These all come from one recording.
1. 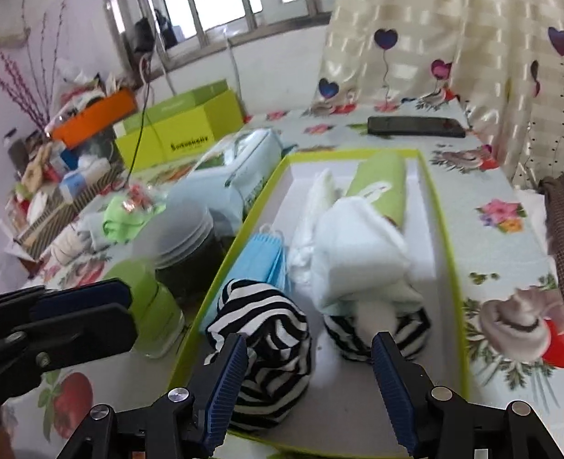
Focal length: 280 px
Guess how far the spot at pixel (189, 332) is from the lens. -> 16.7 cm
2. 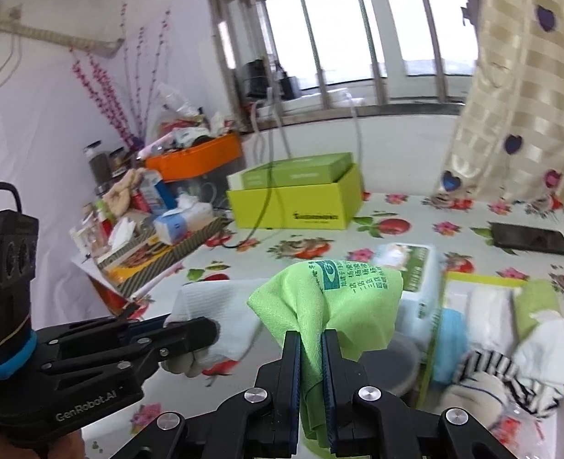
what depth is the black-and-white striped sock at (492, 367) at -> 16.3 cm
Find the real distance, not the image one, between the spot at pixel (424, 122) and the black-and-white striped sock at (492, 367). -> 51.8 cm
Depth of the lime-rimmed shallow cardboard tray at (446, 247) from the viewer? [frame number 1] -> 16.4 cm
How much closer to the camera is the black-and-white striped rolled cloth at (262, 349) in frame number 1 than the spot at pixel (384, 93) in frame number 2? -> 44.0 cm
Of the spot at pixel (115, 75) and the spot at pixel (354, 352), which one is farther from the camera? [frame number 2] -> the spot at pixel (115, 75)
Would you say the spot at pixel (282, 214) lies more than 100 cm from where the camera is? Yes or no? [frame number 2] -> no
